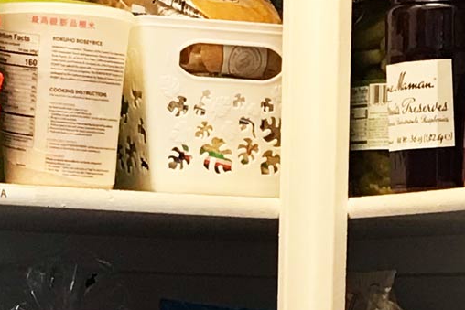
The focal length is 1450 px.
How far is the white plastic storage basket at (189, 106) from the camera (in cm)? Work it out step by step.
Edge pixels: (198, 18), (198, 194)
True size ≈ 18.4 cm
Size in the image = 194 - 18 = 176 px
Distance = focal length * true size / size in the image = 1450 * 18.4 / 176 = 151.6 cm
